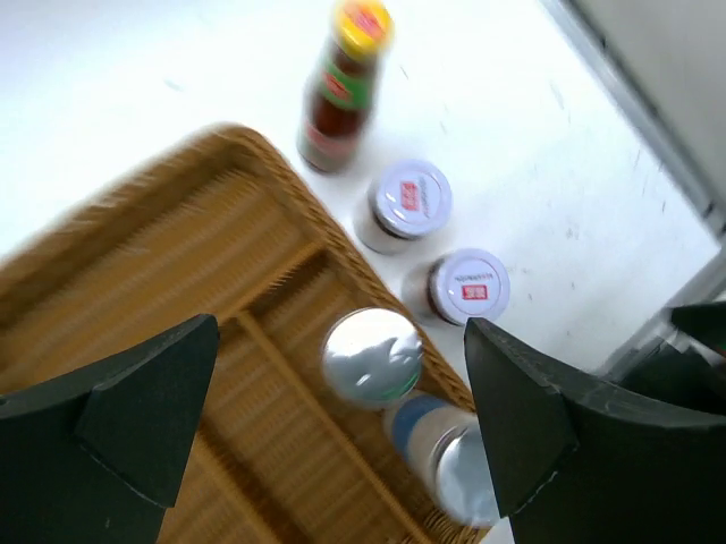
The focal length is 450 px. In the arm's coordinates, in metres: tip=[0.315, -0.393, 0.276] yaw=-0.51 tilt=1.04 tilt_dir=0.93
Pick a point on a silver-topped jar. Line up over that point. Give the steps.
Silver-topped jar: pixel (371, 357)
Where the gripper would land: (287, 334)
Offset right in the image: about 0.039 m
Offset up in the image: about -0.015 m
Image right, in the arm's axes = (cos(yaw), sin(yaw)) = (cos(-0.51), sin(-0.51)) = (0.873, -0.488)
Image up, in the arm's axes = (-sin(yaw), cos(yaw)) = (0.488, 0.873)
Move = offset right * image right + offset up * image up = 0.039 * (0.873, -0.488) + (-0.015) * (0.488, 0.873) = (0.027, -0.032) m
Target = tip + move = (0.315, -0.393) + (0.027, -0.032) = (0.342, -0.425) m
Length of the move = sqrt(0.027^2 + (-0.032)^2) = 0.042 m
Already lined up (within 0.02 m)? 0.042 >= 0.02, so no
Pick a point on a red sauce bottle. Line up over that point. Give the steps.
Red sauce bottle: pixel (340, 85)
Where the gripper would land: (287, 334)
Offset right in the image: about 0.022 m
Offset up in the image: about 0.159 m
Image right, in the arm's axes = (cos(yaw), sin(yaw)) = (cos(-0.51), sin(-0.51)) = (0.873, -0.488)
Image up, in the arm's axes = (-sin(yaw), cos(yaw)) = (0.488, 0.873)
Move = offset right * image right + offset up * image up = 0.022 * (0.873, -0.488) + 0.159 * (0.488, 0.873) = (0.097, 0.128) m
Target = tip + move = (0.315, -0.393) + (0.097, 0.128) = (0.412, -0.265) m
Length of the move = sqrt(0.097^2 + 0.128^2) = 0.161 m
Already lined up (within 0.02 m)? 0.161 >= 0.02, so no
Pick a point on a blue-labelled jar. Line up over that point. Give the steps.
Blue-labelled jar: pixel (448, 453)
Where the gripper would land: (287, 334)
Offset right in the image: about 0.086 m
Offset up in the image: about -0.071 m
Image right, in the arm's axes = (cos(yaw), sin(yaw)) = (cos(-0.51), sin(-0.51)) = (0.873, -0.488)
Image up, in the arm's axes = (-sin(yaw), cos(yaw)) = (0.488, 0.873)
Move = offset right * image right + offset up * image up = 0.086 * (0.873, -0.488) + (-0.071) * (0.488, 0.873) = (0.040, -0.104) m
Target = tip + move = (0.315, -0.393) + (0.040, -0.104) = (0.355, -0.497) m
Length of the move = sqrt(0.040^2 + (-0.104)^2) = 0.111 m
Already lined up (within 0.02 m)? 0.111 >= 0.02, so no
